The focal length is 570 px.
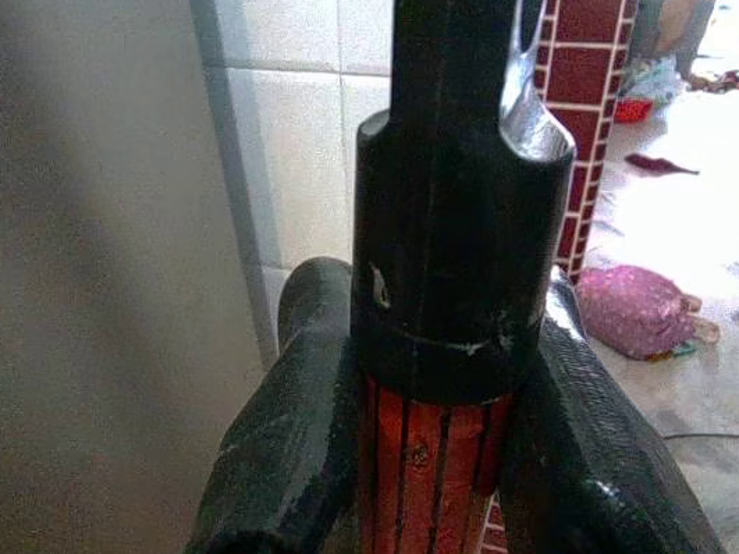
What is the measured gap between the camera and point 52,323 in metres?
0.37

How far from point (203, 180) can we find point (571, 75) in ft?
1.05

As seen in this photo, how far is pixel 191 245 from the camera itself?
49.5cm

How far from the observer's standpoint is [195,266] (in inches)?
19.90

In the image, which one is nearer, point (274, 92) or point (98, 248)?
point (98, 248)

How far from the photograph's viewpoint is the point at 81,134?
0.37 metres

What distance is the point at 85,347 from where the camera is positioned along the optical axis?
15.58 inches

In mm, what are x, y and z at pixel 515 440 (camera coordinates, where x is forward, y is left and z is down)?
(72, -19, 21)

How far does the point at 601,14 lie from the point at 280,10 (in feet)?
0.93

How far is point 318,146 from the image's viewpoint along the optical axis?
0.58 meters

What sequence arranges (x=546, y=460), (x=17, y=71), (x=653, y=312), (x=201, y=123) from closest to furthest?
(x=546, y=460)
(x=17, y=71)
(x=201, y=123)
(x=653, y=312)

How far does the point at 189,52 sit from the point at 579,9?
31.0 cm

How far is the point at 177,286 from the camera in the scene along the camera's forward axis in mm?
485

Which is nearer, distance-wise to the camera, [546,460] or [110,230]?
[546,460]

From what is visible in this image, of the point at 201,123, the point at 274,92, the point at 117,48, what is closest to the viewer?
the point at 117,48

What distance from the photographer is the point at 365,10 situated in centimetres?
50.2

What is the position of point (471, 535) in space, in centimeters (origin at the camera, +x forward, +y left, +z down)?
(8.7, -1.6, 4.0)

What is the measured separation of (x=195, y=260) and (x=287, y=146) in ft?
0.55

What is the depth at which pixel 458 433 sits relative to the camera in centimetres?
7.1

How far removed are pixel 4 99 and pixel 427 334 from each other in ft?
1.12

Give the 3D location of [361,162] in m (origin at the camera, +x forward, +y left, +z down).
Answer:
(0.062, 0.001, -0.013)

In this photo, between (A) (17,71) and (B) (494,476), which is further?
(A) (17,71)

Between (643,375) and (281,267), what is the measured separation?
31.10 inches
